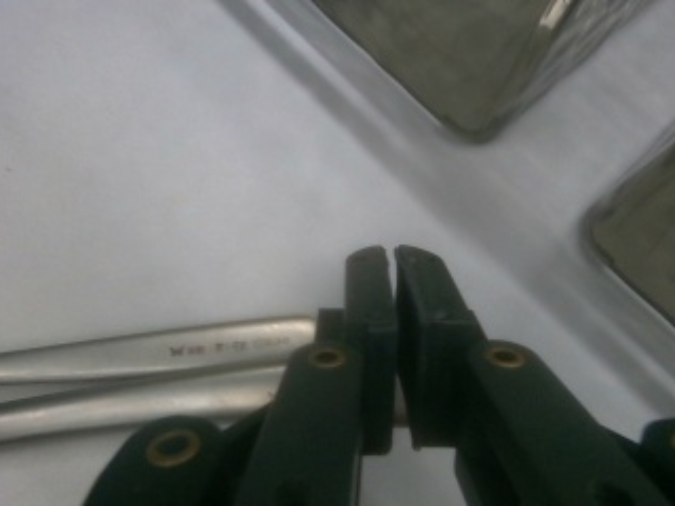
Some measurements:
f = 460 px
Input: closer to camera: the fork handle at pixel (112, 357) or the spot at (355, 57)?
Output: fork handle at pixel (112, 357)
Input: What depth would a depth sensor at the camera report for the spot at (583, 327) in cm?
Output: 12.1
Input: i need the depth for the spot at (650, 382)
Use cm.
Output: 11.7
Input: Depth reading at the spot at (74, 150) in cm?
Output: 13.6
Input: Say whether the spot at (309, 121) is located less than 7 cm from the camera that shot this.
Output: No
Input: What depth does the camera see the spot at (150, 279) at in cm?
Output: 12.5
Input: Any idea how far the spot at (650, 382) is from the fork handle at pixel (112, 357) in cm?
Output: 13.9
